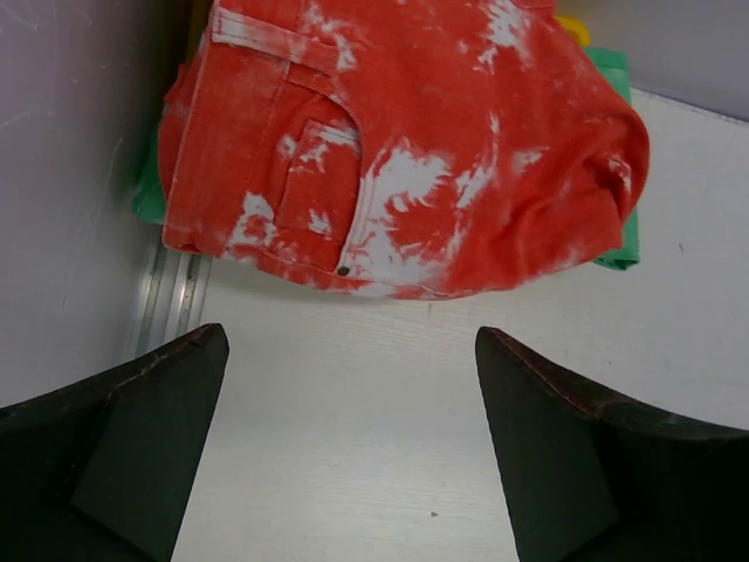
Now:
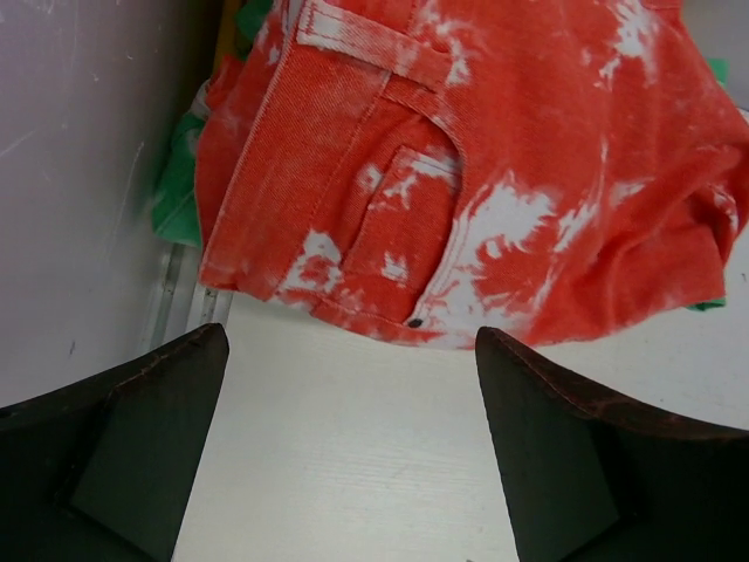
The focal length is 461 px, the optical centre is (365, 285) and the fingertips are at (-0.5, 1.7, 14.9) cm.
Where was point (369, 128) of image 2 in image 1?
[281, 106]
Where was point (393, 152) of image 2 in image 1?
[303, 125]
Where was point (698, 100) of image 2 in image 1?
[572, 79]
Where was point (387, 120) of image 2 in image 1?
[295, 99]
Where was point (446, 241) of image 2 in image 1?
[357, 197]
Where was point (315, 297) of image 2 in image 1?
[258, 251]
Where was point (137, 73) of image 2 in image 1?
[111, 80]
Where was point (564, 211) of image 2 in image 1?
[459, 171]
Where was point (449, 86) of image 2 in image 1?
[341, 71]
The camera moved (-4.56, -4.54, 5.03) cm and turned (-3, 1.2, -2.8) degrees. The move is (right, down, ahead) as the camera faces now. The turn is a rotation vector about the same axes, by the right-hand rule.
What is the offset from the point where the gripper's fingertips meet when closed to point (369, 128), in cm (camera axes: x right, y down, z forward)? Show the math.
In image 1: (281, 106)
Lens distortion: small
With the camera's turn undone = (281, 106) rotated by (3, -1.2, 2.8) degrees = (279, 73)
Shift in x = 279 − 369 = -90 px
Pixels from centre = 279 − 365 = -86 px
Depth = (focal length × move right − pixels from centre × move ahead) ÷ shift = (461 × (-4.56) − (-86) × 5.03) ÷ (-90) = (-2102.16 − (-432.58)) ÷ (-90) = -1669.58 ÷ (-90) = 18.6 cm
Right of the camera = (x − centre x) × depth ÷ focal length = (369 − 365) × 18.6 ÷ 461 = 0.2 cm
Down from the camera = (y − centre y) × depth ÷ focal length = (128 − 285) × 18.6 ÷ 461 = -6.3 cm
From the fingertips = (right, down, depth) − fingertips = (0.2, -6.3, 18.6) − (-0.5, 1.7, 14.9) = (0.7, -8.0, 3.7) cm
If I closed now, would that point be between the fingertips? no
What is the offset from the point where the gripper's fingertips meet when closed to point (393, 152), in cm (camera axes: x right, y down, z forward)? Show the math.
In image 1: (303, 125)
Lens distortion: small
With the camera's turn undone = (303, 125) rotated by (3, -1.2, 2.8) degrees = (300, 94)
Shift in x = 300 − 393 = -93 px
Pixels from centre = 300 − 365 = -65 px
Depth = (focal length × move right − pixels from centre × move ahead) ÷ shift = (461 × (-4.56) − (-65) × 5.03) ÷ (-93) = (-2102.16 − (-326.95)) ÷ (-93) = -1775.21 ÷ (-93) = 19.1 cm
Right of the camera = (x − centre x) × depth ÷ focal length = (393 − 365) × 19.1 ÷ 461 = 1.2 cm
Down from the camera = (y − centre y) × depth ÷ focal length = (152 − 285) × 19.1 ÷ 461 = -5.5 cm
From the fingertips = (right, down, depth) − fingertips = (1.2, -5.5, 19.1) − (-0.5, 1.7, 14.9) = (1.7, -7.2, 4.2) cm
If I closed now, would that point be between the fingertips? no
